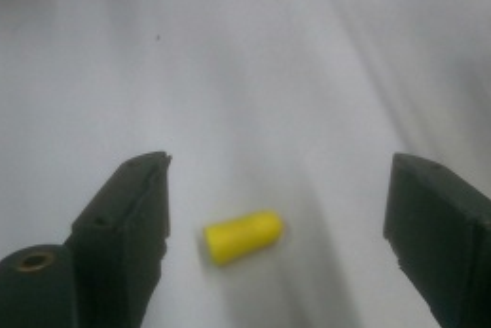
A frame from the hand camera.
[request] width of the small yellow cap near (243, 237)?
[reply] approximately 1.1 cm
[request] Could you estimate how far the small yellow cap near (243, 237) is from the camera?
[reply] approximately 13.0 cm
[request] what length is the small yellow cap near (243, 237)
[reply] approximately 2.5 cm
